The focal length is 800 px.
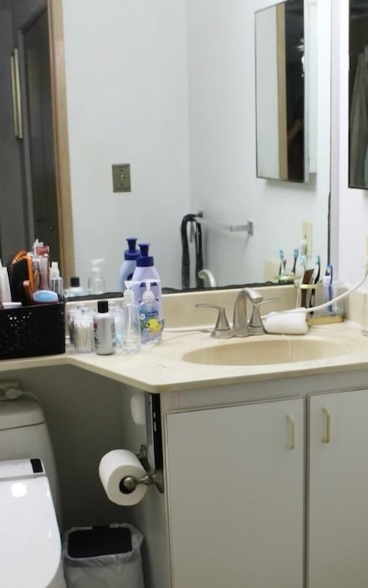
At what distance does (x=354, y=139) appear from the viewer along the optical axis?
217cm

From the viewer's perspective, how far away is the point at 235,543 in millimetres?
1867

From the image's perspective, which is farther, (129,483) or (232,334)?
(232,334)

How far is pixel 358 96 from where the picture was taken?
2134 millimetres

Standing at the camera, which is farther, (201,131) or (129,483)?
(201,131)

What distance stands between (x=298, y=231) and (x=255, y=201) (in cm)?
16

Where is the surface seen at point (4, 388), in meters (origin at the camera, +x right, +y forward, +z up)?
(-0.47, 2.09, -0.25)

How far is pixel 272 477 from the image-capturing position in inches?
73.8

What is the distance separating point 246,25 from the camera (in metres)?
2.26

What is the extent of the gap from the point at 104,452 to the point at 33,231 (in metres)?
0.67

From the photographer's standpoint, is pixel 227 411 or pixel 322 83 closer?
pixel 227 411

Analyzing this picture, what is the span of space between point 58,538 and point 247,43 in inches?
56.0

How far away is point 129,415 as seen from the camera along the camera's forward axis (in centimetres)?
215

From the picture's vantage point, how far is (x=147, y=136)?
221cm

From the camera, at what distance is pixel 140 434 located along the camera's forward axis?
1998 millimetres

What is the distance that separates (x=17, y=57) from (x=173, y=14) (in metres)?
0.44

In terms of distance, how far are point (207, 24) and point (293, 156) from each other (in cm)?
44

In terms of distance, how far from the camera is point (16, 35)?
205cm

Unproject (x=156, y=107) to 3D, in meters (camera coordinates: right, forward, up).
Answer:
(-0.07, 2.21, 0.51)

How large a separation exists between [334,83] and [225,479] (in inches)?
45.8

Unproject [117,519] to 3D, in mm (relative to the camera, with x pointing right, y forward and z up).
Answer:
(-196, 2347, -669)
